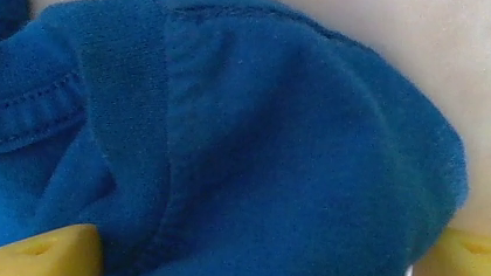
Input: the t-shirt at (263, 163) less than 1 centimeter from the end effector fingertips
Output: no
